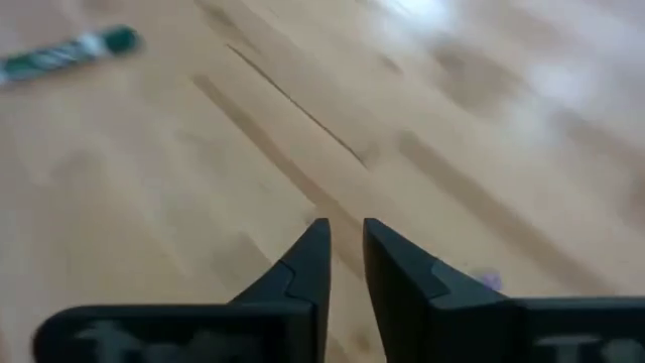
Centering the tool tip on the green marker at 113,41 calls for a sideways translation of 18 cm left.
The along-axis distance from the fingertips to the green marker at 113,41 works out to 20 cm.
